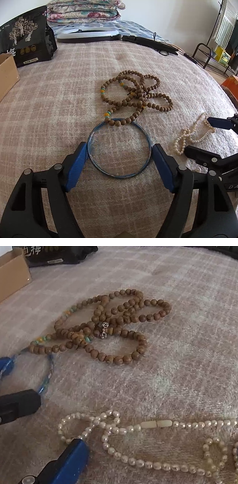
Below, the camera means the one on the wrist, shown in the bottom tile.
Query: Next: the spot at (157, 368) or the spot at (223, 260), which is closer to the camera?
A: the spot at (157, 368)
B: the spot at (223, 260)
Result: A
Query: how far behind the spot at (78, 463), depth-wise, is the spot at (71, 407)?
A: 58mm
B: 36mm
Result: B
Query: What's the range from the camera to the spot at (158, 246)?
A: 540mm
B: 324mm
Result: B
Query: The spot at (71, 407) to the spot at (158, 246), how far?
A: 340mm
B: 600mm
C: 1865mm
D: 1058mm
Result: A
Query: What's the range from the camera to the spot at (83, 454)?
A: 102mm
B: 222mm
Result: A
